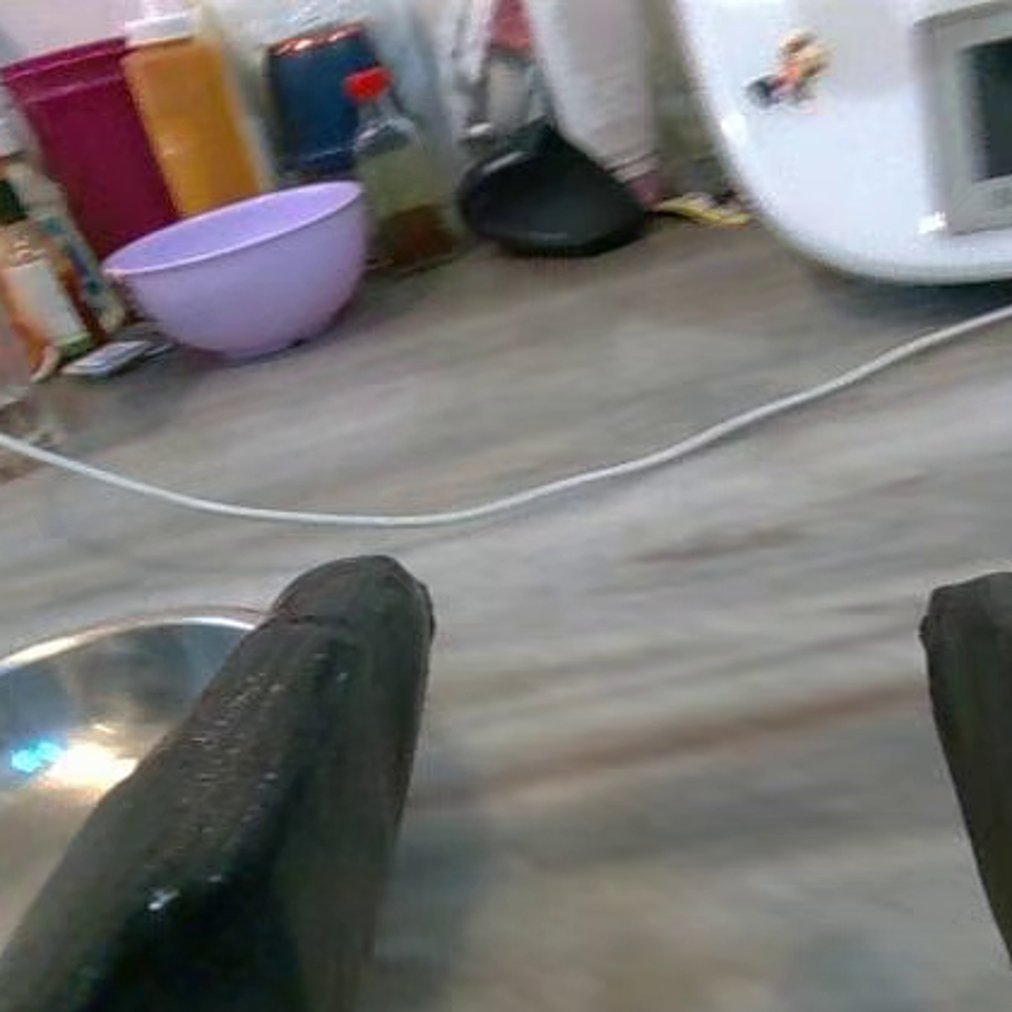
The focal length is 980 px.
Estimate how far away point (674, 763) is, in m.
0.20
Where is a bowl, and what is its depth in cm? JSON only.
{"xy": [251, 277], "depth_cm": 49.0}
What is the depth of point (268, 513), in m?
0.35
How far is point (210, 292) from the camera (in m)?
0.49
